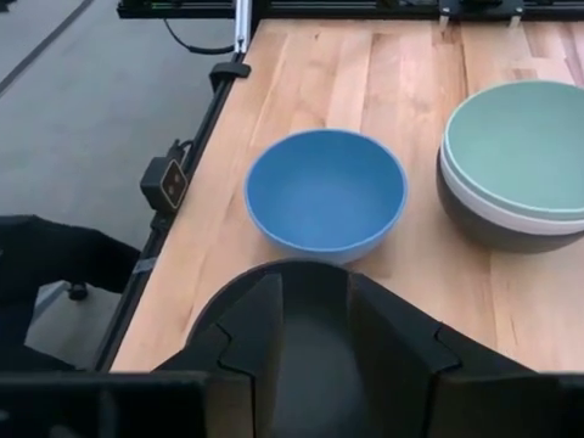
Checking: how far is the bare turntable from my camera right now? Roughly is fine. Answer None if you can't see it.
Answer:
None
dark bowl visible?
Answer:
yes
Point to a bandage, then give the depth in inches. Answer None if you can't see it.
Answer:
None
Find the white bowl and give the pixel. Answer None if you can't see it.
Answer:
(505, 215)
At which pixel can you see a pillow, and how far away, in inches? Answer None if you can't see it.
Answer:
None
